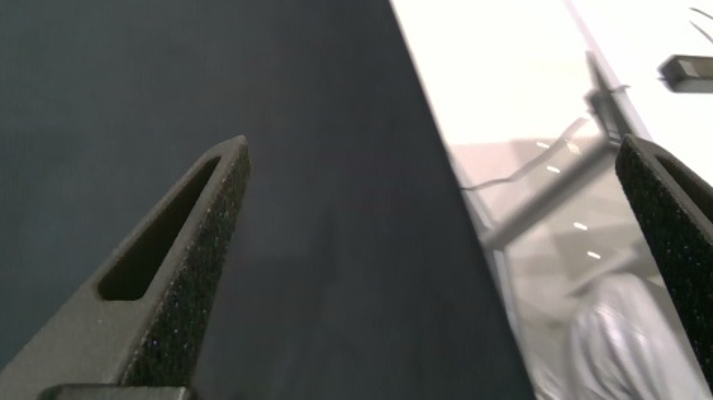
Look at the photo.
[INFO] the point at column 97, row 17 distance to camera: 18.1 inches
[INFO] the point at column 658, row 193 distance from lens: 4.0 inches
[INFO] the point at column 157, row 360 depth estimate: 3.1 inches
